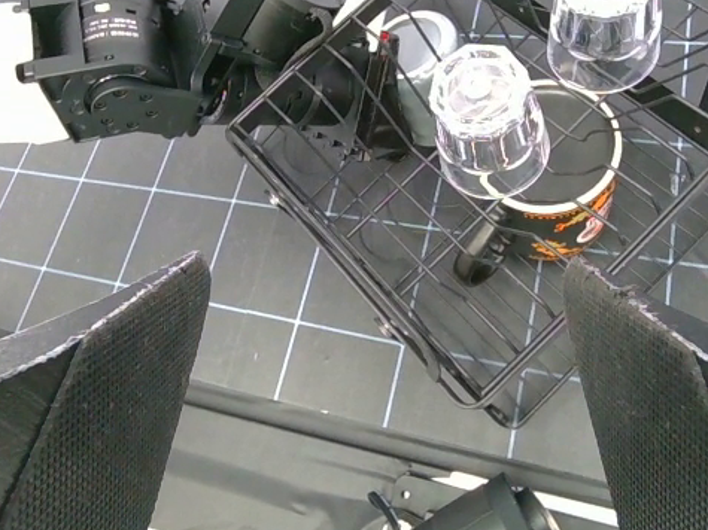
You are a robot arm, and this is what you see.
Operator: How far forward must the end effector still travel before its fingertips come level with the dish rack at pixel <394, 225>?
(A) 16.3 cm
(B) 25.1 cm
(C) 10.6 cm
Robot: (B) 25.1 cm
